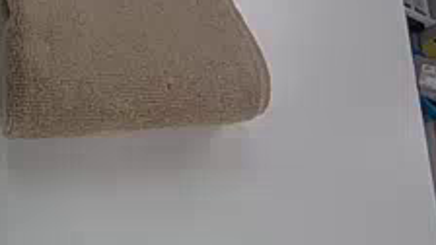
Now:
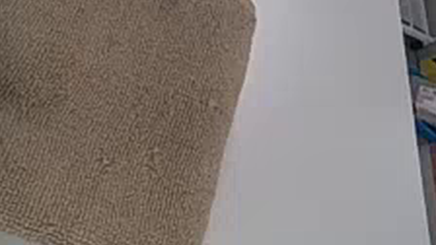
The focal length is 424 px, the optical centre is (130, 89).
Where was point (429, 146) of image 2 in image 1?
[433, 123]
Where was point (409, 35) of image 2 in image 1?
[411, 18]
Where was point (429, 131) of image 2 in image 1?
[433, 107]
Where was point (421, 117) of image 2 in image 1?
[425, 94]
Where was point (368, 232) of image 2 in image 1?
[373, 102]
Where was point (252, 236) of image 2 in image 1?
[284, 88]
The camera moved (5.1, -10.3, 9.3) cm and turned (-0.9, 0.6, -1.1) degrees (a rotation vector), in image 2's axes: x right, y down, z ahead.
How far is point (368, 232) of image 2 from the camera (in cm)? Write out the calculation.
Match in image 1: (373, 102)
Lens distortion: small
Without the rotation = (373, 102) rotated by (0.9, -0.6, 1.1) degrees = (367, 100)
Parallax in y = 100 - 232 = -132 px
Pixels from centre = 100 - 89 = 11 px
Depth = (focal length * move down - pixels from centre * move ahead) / parallax = (424 * (-10.3) - 11 * 9.3) / (-132) = (-4367.2 - 102.3) / (-132) = -4469.5 / (-132) = 33.9 cm
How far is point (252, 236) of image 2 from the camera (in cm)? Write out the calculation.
Match in image 1: (284, 88)
Lens distortion: small
Without the rotation = (284, 88) rotated by (0.9, -0.6, 1.1) degrees = (279, 84)
Parallax in y = 84 - 236 = -152 px
Pixels from centre = 84 - 89 = -5 px
Depth = (focal length * move down - pixels from centre * move ahead) / parallax = (424 * (-10.3) - (-5) * 9.3) / (-152) = (-4367.2 - (-46.5)) / (-152) = -4320.7 / (-152) = 28.4 cm
